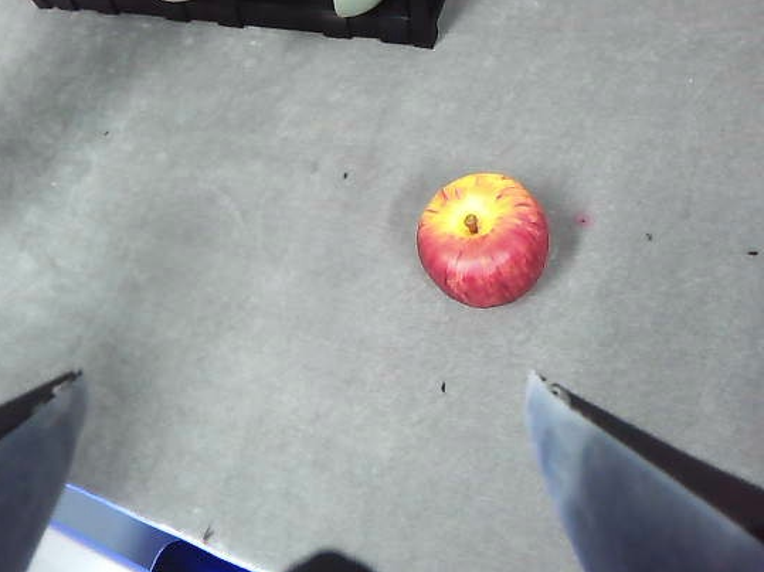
Input: Let's figure out how wide the apple is. (in centimetres) A rough figure will do.
Output: 7 centimetres.
